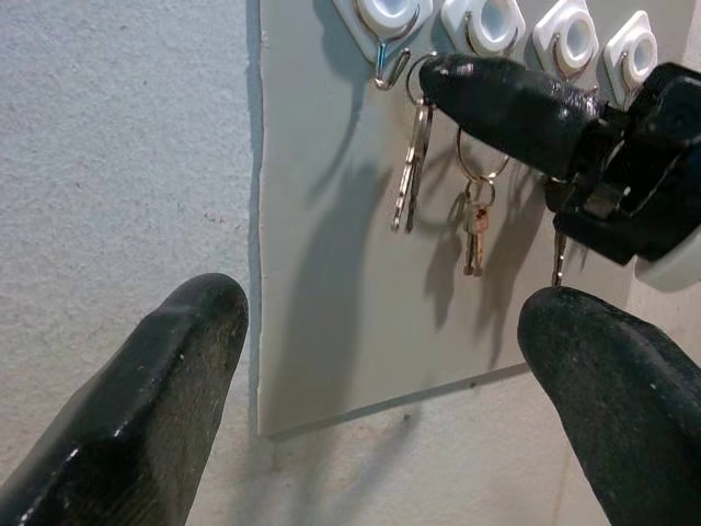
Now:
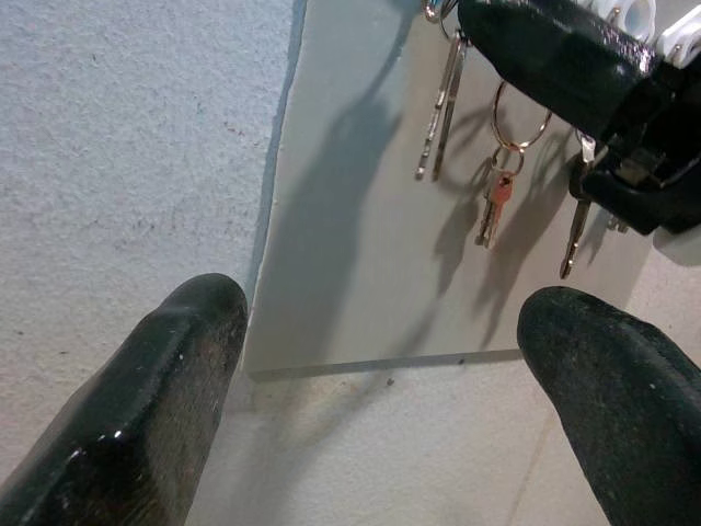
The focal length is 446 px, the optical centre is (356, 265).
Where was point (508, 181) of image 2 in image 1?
[484, 212]
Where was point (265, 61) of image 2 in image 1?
[233, 153]
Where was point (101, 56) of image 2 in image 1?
[83, 182]
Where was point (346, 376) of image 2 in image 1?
[362, 420]
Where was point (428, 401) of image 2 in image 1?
[447, 428]
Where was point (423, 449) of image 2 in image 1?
[451, 475]
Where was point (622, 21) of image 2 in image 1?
[564, 46]
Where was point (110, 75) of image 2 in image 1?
[94, 196]
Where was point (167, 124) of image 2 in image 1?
[152, 227]
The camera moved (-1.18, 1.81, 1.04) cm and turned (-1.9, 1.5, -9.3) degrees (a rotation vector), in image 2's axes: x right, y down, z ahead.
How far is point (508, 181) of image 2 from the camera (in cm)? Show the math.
Match in image 1: (484, 212)
Lens distortion: small
With the camera's turn undone = (484, 212) rotated by (1.9, -1.5, 9.3) degrees = (480, 218)
Shift in y = 218 − 181 = 37 px
Pixels from centre = 218 − 265 = -47 px
Depth = (focal length × move down − pixels from centre × move ahead) / shift = (446 × 1.81 − (-47) × 1.04) / 37 = (807.26 − (-48.88)) / 37 = 856.14 / 37 = 23.1 cm
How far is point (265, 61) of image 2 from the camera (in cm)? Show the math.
Match in image 1: (233, 153)
Lens distortion: small
With the camera's turn undone = (233, 153) rotated by (1.9, -1.5, 9.3) degrees = (240, 117)
Shift in y = 117 − 61 = 56 px
Pixels from centre = 117 − 265 = -148 px
Depth = (focal length × move down − pixels from centre × move ahead) / shift = (446 × 1.81 − (-148) × 1.04) / 56 = (807.26 − (-153.92)) / 56 = 961.18 / 56 = 17.2 cm
